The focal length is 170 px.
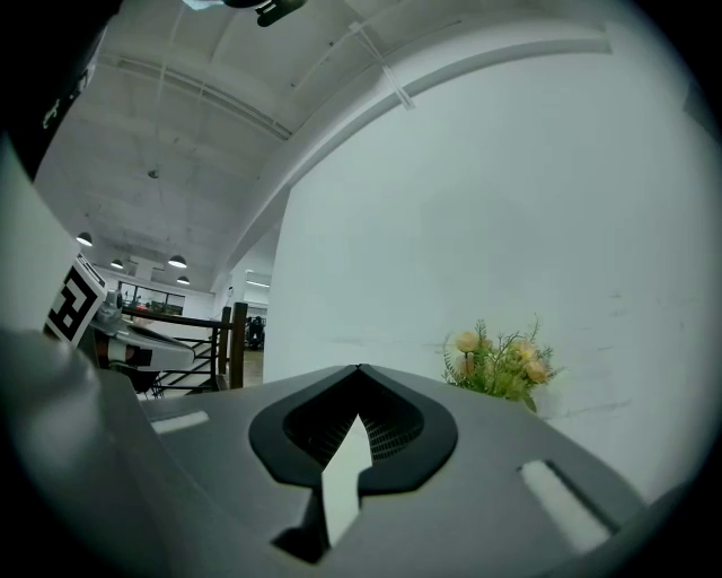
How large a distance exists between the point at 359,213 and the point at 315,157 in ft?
2.49

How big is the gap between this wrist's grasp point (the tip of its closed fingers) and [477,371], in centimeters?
20.6

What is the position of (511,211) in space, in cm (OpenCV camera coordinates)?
(32.9, -15.7, 28.6)

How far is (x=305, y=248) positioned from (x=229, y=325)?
1674 mm

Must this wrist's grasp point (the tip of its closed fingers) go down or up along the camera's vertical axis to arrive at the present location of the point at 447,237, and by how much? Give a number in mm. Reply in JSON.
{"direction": "up", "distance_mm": 163}

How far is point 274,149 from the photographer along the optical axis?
6.614 ft

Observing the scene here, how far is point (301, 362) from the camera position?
2.158 feet

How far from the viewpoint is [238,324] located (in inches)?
67.31

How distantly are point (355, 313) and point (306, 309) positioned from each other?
285 millimetres

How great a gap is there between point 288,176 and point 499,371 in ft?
5.22

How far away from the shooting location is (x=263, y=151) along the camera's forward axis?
2.02 metres

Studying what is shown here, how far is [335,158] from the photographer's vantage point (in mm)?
852

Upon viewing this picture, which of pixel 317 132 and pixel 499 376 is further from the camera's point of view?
pixel 317 132

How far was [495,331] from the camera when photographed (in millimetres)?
276

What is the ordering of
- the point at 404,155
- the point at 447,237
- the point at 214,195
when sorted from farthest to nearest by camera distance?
the point at 214,195 > the point at 404,155 > the point at 447,237

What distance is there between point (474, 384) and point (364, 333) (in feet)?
1.07

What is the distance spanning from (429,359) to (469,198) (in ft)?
1.31

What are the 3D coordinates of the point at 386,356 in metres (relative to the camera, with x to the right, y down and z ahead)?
(0.064, 0.191, 0.422)

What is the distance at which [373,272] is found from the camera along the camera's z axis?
1.657 ft

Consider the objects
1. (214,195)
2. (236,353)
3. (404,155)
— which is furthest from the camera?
(214,195)

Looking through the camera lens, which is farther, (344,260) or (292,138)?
(292,138)

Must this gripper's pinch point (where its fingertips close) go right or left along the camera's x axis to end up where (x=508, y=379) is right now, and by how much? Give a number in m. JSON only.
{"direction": "right", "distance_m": 0.204}

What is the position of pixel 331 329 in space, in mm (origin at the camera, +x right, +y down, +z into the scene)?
(-109, 162, 581)

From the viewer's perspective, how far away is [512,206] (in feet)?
0.93

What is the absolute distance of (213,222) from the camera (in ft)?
10.83

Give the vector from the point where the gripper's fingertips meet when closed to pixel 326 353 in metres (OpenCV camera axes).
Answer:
(-0.119, 0.199, 0.465)

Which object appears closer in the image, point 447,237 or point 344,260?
point 447,237
